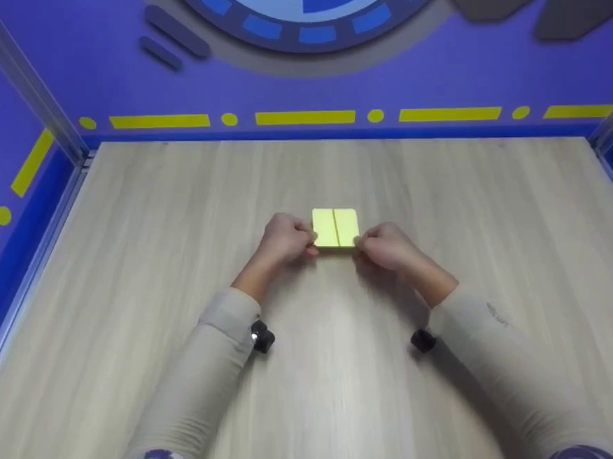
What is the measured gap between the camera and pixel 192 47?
2.205 ft

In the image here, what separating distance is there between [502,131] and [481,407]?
607mm

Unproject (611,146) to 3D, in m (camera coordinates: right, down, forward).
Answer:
(0.687, -0.186, 0.831)

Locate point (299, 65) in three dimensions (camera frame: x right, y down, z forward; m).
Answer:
(-0.013, -0.321, 0.715)

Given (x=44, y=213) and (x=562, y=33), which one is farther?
(x=44, y=213)

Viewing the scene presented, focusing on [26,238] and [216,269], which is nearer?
[216,269]

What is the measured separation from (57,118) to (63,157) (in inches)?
3.51

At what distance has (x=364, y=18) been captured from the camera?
2.089 ft

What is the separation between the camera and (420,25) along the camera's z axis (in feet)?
2.14

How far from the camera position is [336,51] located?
27.09 inches

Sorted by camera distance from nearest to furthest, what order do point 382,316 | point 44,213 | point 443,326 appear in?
point 443,326, point 382,316, point 44,213

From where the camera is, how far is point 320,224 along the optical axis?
2.191 ft

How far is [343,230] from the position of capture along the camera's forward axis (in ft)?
2.17

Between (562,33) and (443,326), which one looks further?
(562,33)

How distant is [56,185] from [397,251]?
760mm

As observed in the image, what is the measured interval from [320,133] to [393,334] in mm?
470

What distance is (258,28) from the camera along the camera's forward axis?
64.4 cm

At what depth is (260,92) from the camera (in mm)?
762

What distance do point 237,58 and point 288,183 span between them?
10.27 inches

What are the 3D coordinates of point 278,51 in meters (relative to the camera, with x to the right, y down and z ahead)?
(-0.052, -0.334, 0.681)

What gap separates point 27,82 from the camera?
2.289ft

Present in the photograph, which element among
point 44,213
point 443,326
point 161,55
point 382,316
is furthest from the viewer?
point 44,213

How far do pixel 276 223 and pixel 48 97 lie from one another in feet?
1.84
